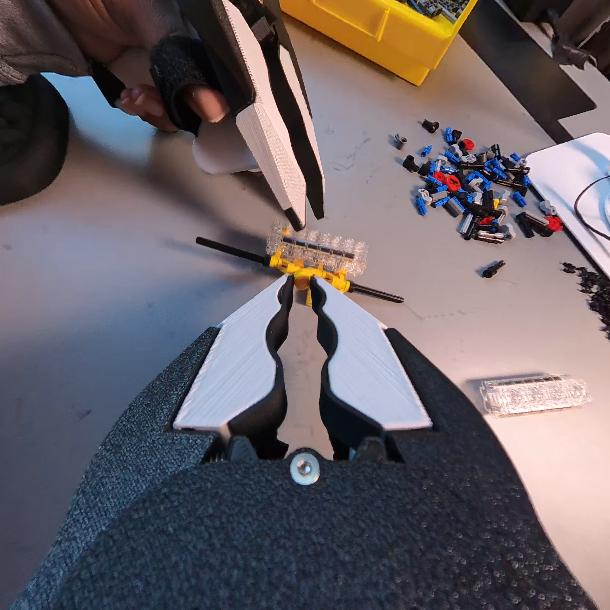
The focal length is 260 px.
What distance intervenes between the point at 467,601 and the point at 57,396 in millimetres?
195

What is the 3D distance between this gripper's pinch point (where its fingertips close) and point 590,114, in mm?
446

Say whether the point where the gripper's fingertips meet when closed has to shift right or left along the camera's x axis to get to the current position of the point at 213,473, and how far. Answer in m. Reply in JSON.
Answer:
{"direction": "left", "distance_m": 0.018}

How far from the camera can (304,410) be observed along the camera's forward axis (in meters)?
0.161

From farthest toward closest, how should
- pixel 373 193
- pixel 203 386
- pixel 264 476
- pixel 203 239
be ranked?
1. pixel 373 193
2. pixel 203 239
3. pixel 203 386
4. pixel 264 476

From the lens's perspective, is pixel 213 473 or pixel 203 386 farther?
pixel 203 386

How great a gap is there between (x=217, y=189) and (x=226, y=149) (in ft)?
0.203

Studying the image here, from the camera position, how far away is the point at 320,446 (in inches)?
6.15

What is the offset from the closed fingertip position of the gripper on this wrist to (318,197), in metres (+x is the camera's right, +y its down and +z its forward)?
(0.009, -0.061, 0.027)

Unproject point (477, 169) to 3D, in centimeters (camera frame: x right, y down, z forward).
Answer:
(16.8, -13.1, 24.9)

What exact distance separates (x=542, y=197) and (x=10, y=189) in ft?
1.431

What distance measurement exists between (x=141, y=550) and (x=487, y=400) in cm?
20.6

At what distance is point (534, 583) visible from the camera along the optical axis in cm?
3.9

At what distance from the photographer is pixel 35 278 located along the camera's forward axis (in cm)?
16.2

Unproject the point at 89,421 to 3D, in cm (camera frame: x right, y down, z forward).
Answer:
(-12.0, 6.5, 14.3)

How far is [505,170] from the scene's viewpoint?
250 mm

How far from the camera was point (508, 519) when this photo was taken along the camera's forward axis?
1.90 inches

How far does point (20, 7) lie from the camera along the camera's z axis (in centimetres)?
13.2

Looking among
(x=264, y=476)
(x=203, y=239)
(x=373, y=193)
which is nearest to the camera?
(x=264, y=476)

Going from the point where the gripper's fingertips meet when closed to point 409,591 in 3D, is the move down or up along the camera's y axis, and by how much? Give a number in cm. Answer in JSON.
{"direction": "down", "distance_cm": 5.7}

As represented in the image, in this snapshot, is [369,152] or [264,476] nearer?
[264,476]

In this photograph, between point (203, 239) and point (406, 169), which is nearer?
point (203, 239)

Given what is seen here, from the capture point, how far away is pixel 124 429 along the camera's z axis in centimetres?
6.2

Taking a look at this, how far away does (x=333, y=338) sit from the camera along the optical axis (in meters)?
0.094

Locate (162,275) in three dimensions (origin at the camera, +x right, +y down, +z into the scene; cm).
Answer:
(-9.7, -2.0, 17.5)

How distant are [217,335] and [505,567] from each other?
88 millimetres

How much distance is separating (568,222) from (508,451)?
0.222 meters
